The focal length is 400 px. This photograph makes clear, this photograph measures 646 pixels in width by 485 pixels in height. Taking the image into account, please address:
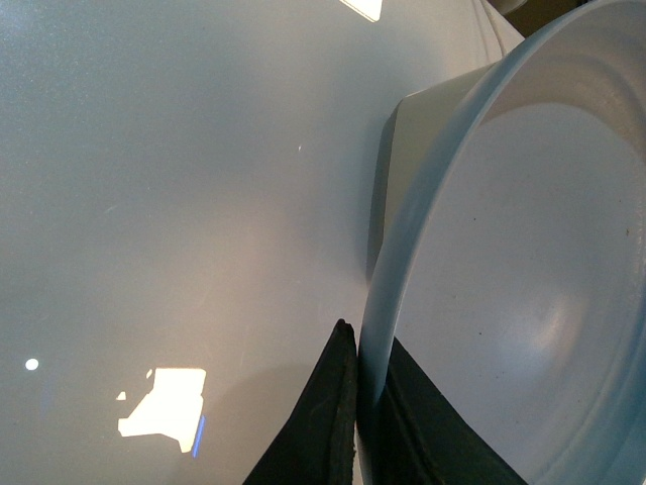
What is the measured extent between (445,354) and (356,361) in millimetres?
58

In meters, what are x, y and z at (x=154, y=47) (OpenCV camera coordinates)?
(-0.139, -0.166, 0.331)

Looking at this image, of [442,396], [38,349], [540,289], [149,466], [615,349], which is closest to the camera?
[442,396]

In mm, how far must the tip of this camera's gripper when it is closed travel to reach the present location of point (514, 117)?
82

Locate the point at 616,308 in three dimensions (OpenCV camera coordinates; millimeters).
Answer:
(134, 28, 182)

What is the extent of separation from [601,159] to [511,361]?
0.280 feet

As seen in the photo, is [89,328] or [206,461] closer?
[89,328]

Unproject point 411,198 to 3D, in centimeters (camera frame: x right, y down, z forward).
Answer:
(1.8, -1.0, 8.3)

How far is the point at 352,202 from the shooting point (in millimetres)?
453

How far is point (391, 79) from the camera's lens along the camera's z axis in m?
0.50

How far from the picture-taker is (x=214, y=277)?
35.8cm

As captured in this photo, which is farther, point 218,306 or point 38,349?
point 218,306

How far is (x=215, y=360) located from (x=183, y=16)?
301 mm

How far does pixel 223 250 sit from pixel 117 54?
17.7 centimetres

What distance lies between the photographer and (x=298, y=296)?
0.41 meters

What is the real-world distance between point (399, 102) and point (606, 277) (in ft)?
1.22

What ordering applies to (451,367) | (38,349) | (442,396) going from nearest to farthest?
(442,396) < (451,367) < (38,349)

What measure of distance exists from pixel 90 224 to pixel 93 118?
0.263 ft

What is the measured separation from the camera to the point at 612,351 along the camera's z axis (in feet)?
0.61

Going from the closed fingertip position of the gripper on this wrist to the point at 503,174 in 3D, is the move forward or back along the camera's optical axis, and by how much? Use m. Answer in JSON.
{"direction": "forward", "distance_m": 0.027}

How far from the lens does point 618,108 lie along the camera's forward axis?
145 millimetres

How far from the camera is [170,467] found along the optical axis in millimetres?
329

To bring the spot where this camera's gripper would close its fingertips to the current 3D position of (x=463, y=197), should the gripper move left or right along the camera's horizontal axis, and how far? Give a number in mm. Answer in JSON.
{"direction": "right", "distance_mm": 33}

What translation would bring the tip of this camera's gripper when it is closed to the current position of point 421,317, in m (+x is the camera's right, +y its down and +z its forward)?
(0.021, 0.000, 0.019)

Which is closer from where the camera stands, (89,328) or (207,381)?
(89,328)

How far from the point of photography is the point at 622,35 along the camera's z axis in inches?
4.78

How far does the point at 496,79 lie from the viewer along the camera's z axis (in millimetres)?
84
